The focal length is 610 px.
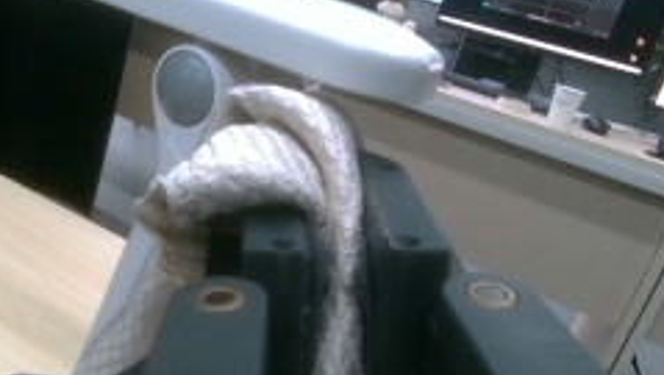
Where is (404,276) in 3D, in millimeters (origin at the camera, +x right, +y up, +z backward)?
(9, -11, -76)

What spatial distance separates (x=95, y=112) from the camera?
4.749ft

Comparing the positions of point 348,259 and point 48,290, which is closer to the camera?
point 348,259

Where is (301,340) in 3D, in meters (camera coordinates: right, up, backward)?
(-0.004, -0.020, -0.078)

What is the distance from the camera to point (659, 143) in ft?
5.582

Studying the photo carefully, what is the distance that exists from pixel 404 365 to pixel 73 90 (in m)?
1.438

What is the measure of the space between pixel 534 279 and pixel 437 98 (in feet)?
1.783

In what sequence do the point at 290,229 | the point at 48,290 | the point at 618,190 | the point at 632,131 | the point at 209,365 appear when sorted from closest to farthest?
1. the point at 209,365
2. the point at 290,229
3. the point at 48,290
4. the point at 618,190
5. the point at 632,131

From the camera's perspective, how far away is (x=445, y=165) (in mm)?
1664

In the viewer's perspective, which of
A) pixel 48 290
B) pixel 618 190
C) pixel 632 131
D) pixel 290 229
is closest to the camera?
pixel 290 229

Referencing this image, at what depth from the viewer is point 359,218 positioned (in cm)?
8.8

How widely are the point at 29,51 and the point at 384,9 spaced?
107.5 cm

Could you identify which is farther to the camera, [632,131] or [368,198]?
[632,131]

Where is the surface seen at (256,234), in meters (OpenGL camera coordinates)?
(-0.010, -0.006, -0.079)

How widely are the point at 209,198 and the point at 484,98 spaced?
1.703 metres

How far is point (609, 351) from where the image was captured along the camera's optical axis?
165.9 cm

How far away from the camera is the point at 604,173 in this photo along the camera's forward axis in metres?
1.513

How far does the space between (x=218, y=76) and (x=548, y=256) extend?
1660mm

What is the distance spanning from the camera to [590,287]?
1.627m

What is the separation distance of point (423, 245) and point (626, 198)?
63.28 inches

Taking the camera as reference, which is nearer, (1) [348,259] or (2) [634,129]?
(1) [348,259]

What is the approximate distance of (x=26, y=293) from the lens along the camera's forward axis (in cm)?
49.4

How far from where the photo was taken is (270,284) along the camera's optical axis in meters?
0.076
